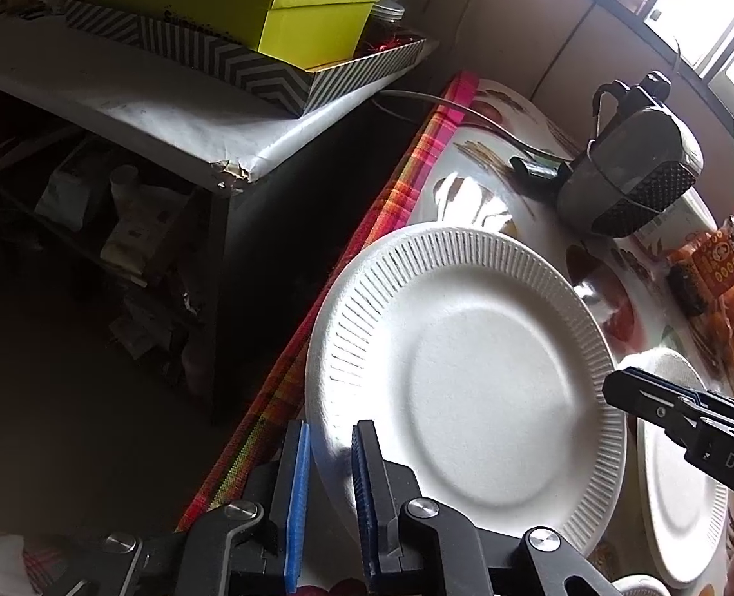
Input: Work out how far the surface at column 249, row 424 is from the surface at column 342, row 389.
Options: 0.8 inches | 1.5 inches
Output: 1.5 inches
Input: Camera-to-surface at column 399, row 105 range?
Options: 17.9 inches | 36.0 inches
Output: 17.9 inches
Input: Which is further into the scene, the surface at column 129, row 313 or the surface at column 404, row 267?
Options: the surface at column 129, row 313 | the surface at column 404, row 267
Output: the surface at column 129, row 313
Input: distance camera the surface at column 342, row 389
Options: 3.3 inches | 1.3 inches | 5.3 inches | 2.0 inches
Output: 5.3 inches
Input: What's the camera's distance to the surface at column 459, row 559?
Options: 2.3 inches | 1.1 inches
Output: 2.3 inches
